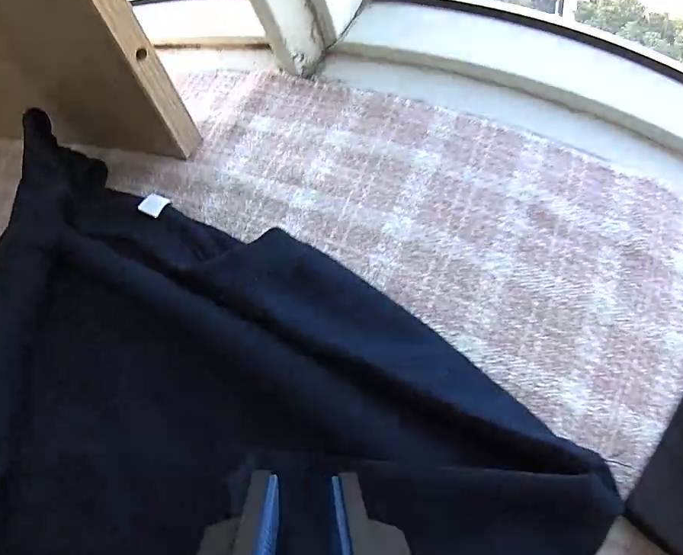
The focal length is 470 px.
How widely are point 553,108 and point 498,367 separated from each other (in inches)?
5.39

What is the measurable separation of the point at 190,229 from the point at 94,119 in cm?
11.8

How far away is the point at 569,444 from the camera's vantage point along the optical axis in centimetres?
14.0

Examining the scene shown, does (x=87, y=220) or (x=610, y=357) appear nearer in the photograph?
(x=610, y=357)

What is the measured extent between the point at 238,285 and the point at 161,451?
7.8 centimetres

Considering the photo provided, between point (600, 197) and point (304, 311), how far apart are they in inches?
5.66

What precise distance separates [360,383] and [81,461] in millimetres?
135

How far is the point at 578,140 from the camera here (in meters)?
0.203

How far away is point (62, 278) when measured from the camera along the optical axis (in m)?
0.225

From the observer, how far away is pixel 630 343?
16.4cm

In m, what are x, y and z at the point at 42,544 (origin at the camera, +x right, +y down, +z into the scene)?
(-0.145, 0.124, 0.164)

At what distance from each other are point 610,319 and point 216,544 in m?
0.168

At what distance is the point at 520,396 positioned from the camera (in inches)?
6.58

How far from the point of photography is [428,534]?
14.0 centimetres

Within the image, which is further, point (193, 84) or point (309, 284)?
point (193, 84)

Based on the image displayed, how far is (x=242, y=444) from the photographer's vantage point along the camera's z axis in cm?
17.0

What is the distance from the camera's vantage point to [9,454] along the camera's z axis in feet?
0.613

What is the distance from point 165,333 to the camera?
19.5cm

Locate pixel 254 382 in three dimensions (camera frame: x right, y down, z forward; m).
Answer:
(-0.034, 0.040, 0.176)

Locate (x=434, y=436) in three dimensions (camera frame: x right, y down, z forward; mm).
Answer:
(33, 55, 156)
